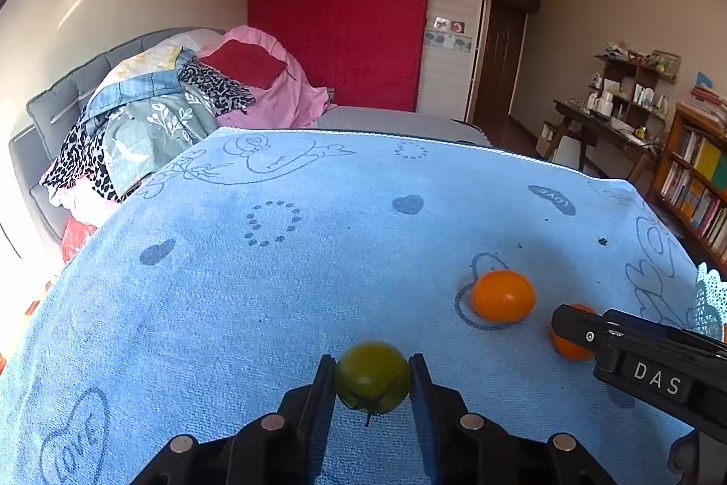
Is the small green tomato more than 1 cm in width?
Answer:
Yes.
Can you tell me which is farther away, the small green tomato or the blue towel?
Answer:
The farther one is the blue towel.
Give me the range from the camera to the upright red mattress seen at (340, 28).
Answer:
Approximately 213.7 cm.
